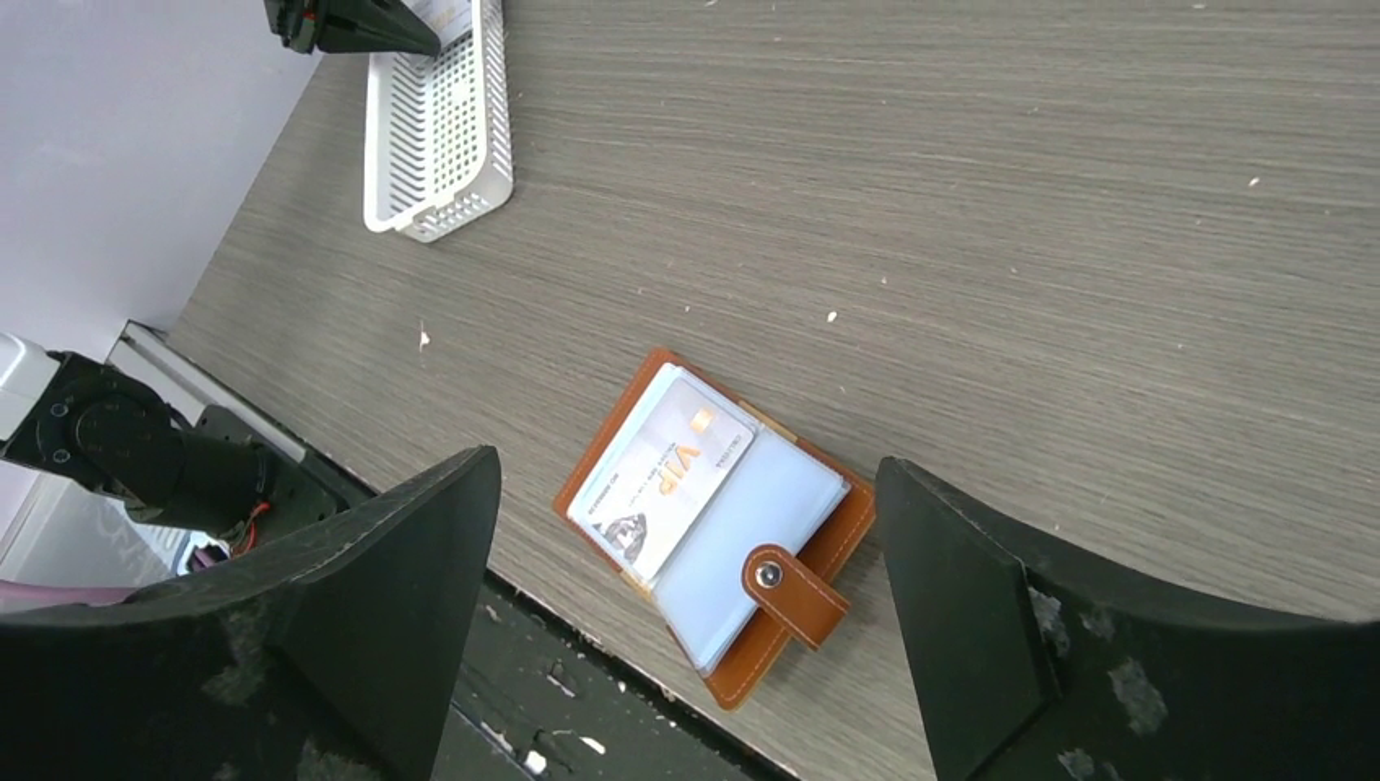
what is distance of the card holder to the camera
25.2cm

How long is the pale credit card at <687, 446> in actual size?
8.6cm

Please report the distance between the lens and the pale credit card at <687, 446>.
33.9cm

